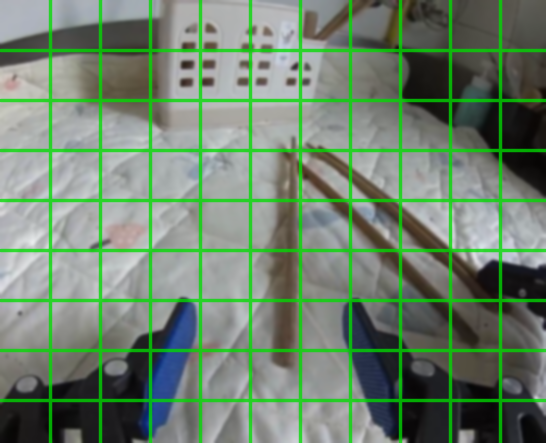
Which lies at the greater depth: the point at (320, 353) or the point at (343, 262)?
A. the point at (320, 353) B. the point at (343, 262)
B
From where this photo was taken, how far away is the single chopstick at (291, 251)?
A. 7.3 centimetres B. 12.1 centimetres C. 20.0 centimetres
C
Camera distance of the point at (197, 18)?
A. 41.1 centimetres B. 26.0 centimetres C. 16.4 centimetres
B
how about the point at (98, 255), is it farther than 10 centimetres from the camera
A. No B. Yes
B
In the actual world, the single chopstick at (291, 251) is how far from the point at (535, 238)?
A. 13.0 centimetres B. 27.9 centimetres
B
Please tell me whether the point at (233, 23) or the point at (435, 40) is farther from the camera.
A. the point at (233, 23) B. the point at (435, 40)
B
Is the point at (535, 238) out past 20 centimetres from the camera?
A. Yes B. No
A
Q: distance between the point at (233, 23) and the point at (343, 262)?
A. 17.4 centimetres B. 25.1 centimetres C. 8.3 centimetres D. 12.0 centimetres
B
